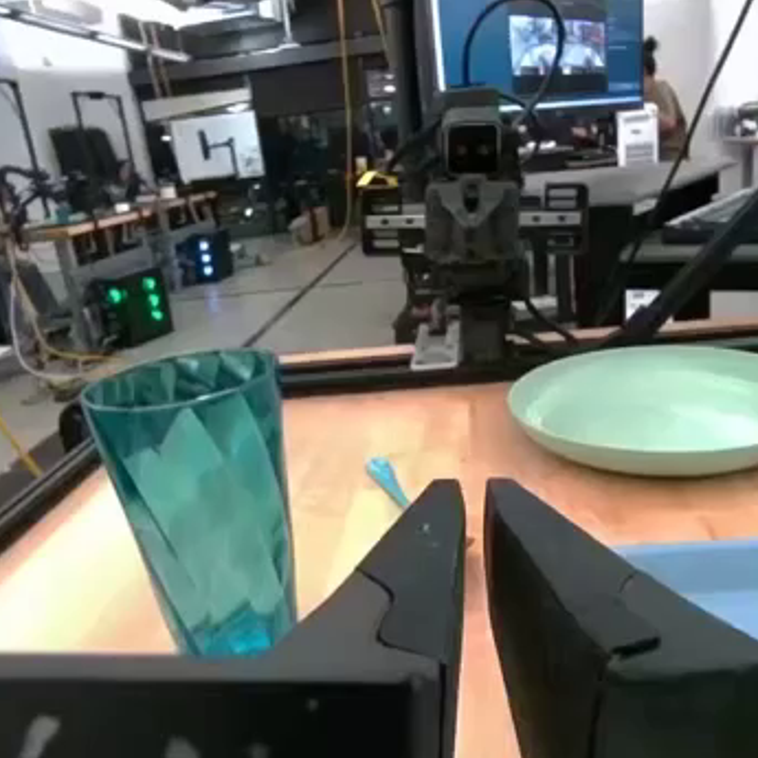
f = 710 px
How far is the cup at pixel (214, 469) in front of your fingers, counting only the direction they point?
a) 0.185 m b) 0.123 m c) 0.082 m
a
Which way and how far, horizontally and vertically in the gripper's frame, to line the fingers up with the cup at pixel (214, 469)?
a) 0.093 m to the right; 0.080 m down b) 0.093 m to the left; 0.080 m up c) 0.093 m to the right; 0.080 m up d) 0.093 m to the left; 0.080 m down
d
